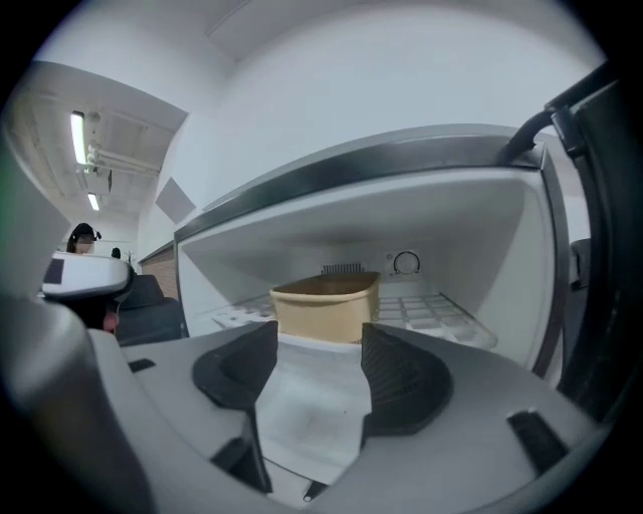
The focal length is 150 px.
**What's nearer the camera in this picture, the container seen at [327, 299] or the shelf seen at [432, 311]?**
container

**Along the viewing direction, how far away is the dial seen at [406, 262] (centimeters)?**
24.5

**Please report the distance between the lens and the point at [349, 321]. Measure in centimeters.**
12.7

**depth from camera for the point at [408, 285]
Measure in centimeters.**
24.2

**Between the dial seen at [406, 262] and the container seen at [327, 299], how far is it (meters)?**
0.186

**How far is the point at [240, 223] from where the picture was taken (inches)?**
4.5

